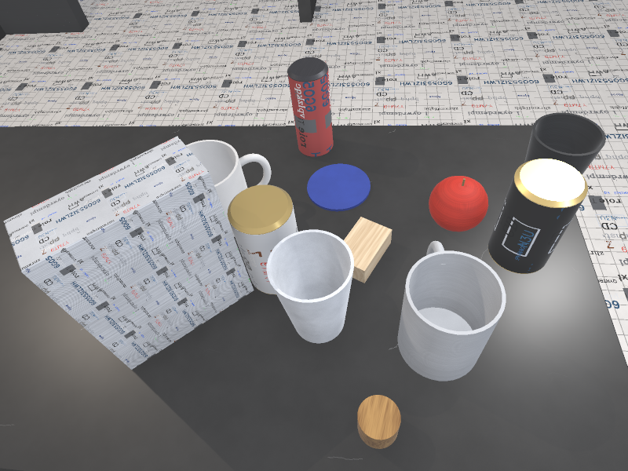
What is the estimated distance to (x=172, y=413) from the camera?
0.43 metres

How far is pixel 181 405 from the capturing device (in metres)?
0.44

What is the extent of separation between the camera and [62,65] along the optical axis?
7.555ft

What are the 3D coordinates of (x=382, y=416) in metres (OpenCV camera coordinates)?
(0.061, 0.160, 0.383)

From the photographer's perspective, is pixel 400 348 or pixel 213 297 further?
pixel 213 297

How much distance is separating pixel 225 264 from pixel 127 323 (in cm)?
10.9

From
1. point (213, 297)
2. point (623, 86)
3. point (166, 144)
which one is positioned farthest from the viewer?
point (623, 86)

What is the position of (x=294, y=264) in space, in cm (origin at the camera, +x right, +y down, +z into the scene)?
(-2.0, 3.0, 44.5)

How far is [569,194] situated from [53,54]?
108.60 inches

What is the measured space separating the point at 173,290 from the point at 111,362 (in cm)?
12.6

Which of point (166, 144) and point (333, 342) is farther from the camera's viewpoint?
point (333, 342)

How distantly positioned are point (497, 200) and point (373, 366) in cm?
28.2

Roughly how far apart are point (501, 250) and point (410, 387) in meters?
0.18

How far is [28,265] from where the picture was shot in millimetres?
317

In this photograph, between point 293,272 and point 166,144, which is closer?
point 166,144

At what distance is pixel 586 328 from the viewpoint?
45.2cm

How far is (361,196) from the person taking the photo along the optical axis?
23.10 inches

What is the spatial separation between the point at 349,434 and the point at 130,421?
21.8cm

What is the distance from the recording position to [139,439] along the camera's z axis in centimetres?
42.2

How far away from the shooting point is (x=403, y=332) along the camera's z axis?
0.42 metres

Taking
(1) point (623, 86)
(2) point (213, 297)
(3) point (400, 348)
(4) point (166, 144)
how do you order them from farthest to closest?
1. (1) point (623, 86)
2. (2) point (213, 297)
3. (3) point (400, 348)
4. (4) point (166, 144)

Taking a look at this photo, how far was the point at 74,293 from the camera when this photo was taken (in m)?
0.36

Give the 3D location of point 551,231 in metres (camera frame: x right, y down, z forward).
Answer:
(0.236, -0.004, 0.431)
